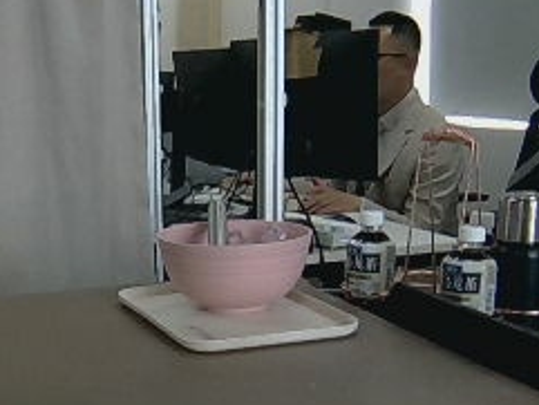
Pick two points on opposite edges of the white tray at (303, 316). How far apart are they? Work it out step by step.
Real size ≈ 25.8 cm
Edges: (141, 317), (356, 320)
Size in the image = √((356 - 141)² + (320 - 317)²) = 215 px
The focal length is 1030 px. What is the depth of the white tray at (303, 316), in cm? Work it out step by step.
Distance from the camera = focal length · real size / size in the image = 1030 · 25.8 / 215 = 123.6 cm
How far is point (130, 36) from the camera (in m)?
2.001
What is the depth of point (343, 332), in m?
1.186
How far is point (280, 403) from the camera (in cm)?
96.5
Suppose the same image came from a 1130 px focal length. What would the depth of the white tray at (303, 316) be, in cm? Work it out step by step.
Distance from the camera = focal length · real size / size in the image = 1130 · 25.8 / 215 = 135.6 cm
